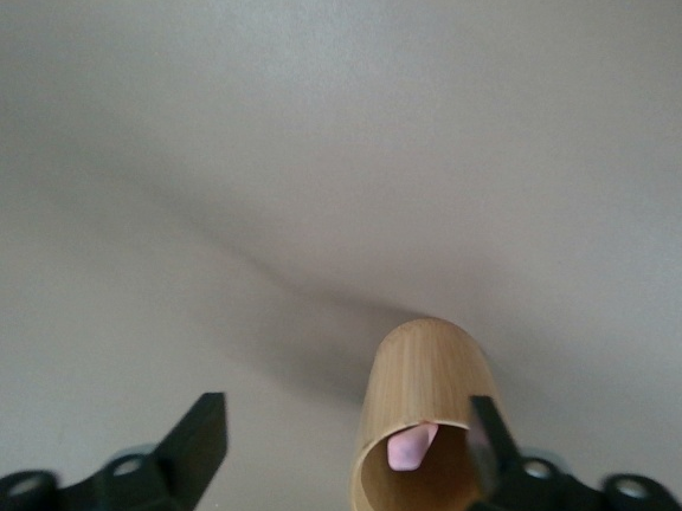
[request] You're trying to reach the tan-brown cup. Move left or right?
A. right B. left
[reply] A
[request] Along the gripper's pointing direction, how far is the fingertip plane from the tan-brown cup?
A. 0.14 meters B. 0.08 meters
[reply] B
